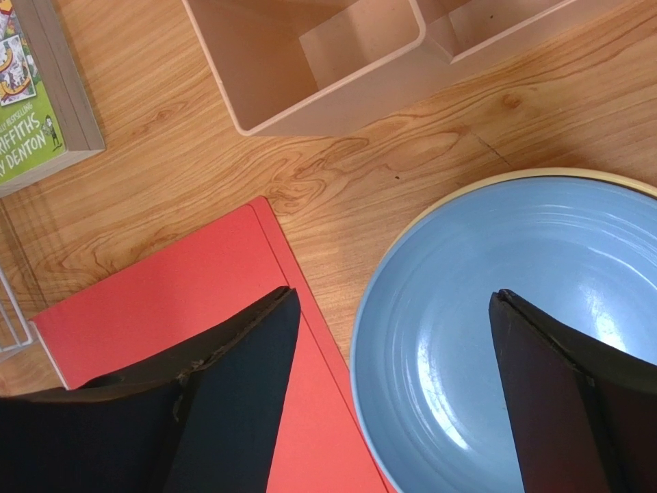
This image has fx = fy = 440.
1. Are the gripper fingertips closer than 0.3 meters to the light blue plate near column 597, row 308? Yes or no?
yes
